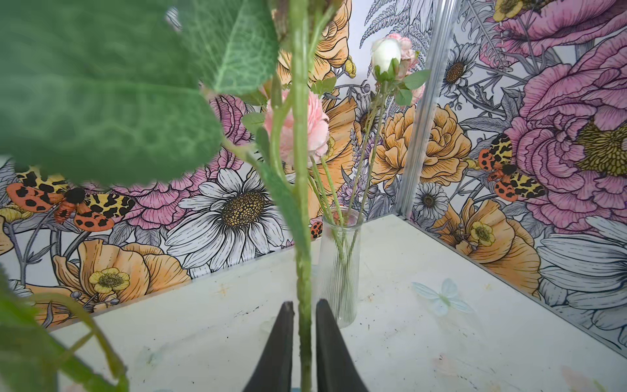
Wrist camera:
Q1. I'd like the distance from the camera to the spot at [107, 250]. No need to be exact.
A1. about 17 inches

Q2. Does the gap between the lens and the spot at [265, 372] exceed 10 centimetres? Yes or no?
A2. no

